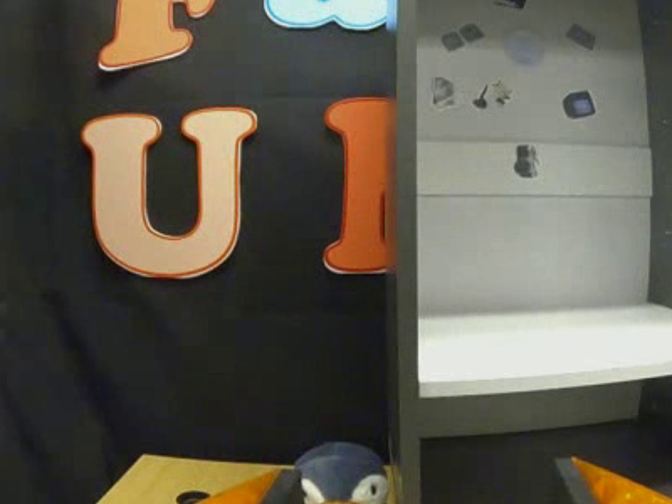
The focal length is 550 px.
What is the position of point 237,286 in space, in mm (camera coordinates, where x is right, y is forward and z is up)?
(-166, 888, -66)

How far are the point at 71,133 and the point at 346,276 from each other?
23.50 inches

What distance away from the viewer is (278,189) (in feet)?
2.85

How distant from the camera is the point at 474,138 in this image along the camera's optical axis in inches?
26.40

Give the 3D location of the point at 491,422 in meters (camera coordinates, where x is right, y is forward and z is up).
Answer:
(0.204, 0.674, -0.266)

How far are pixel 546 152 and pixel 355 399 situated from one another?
553 millimetres

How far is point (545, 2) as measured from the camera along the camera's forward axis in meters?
0.64

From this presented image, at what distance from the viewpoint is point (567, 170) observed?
0.65 m

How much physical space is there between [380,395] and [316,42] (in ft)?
2.27

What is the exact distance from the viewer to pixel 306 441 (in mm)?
906

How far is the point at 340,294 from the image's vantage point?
87.2cm

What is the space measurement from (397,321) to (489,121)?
15.63 inches

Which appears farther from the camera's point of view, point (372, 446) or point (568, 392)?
point (372, 446)

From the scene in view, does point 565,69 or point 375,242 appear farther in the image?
point 375,242

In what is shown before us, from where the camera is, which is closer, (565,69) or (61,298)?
(565,69)

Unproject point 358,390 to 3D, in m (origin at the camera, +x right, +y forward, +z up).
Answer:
(0.034, 0.886, -0.268)

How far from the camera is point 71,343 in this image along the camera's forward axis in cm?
94.7

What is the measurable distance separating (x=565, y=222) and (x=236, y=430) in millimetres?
691

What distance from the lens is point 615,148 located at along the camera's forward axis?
64.0 cm

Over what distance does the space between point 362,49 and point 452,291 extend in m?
0.49

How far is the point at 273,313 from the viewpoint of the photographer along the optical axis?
88.6 centimetres
